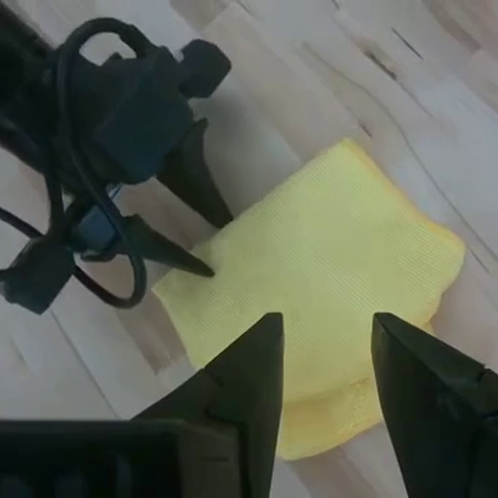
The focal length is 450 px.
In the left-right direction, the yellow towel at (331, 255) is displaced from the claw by 1.8 cm to the right.
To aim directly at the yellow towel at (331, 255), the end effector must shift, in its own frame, down.
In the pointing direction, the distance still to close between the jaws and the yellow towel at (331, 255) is 17.0 cm.
